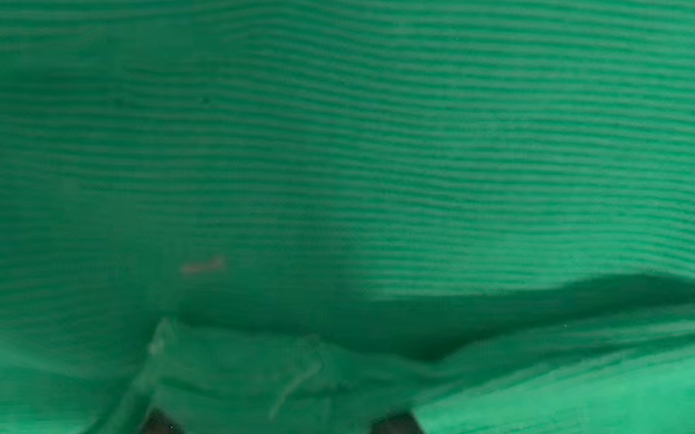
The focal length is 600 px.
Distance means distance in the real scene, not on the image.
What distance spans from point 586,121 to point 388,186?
29mm

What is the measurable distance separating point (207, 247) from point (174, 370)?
2.0 cm

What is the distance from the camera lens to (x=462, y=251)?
0.313 feet

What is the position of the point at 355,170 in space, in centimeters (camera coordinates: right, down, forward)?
(0.1, -0.7, 8.6)

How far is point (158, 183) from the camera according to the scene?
0.275 feet

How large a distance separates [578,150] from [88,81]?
2.70 inches

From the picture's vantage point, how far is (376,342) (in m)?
0.104

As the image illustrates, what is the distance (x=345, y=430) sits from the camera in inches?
4.05

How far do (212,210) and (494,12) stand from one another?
0.154ft

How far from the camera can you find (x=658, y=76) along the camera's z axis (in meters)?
0.082

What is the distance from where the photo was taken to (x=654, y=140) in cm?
8.8

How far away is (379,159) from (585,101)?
29 mm

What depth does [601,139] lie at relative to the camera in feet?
0.284

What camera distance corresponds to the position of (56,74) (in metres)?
0.075

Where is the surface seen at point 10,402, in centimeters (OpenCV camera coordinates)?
(-5.3, 2.6, 9.5)

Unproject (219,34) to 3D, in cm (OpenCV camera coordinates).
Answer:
(-1.7, -2.3, 7.5)

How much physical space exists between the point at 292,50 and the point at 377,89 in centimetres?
1.3

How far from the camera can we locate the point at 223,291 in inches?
3.73
